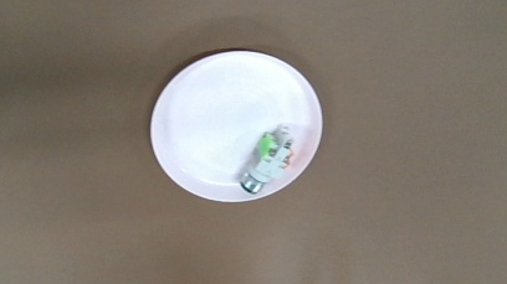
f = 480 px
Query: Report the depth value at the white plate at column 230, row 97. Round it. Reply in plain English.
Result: From where the picture was taken, the white plate at column 230, row 97 is about 51 cm away.
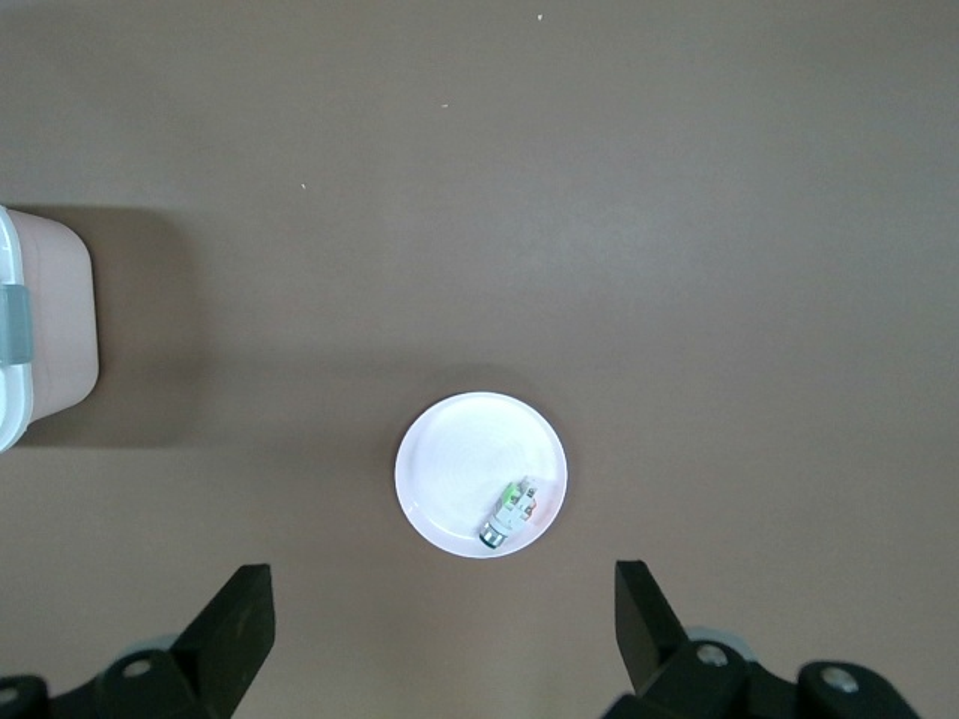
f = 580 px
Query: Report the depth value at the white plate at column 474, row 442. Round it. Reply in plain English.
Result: From where the picture was taken, the white plate at column 474, row 442 is about 63 cm away.
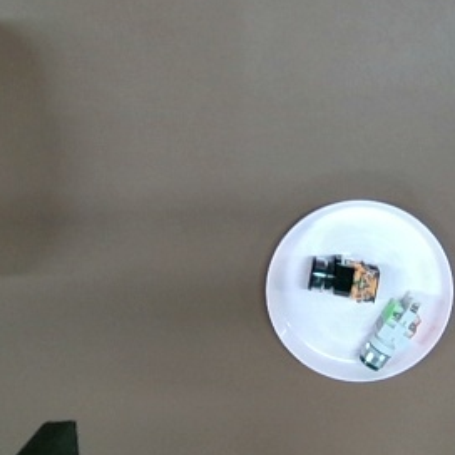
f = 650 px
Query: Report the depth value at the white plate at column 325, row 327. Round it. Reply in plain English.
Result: From where the picture was taken, the white plate at column 325, row 327 is about 66 cm away.
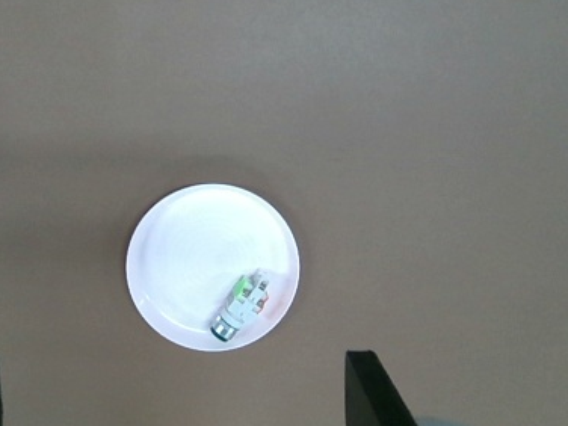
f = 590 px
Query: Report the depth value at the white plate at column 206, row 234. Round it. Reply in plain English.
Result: From where the picture was taken, the white plate at column 206, row 234 is about 63 cm away.
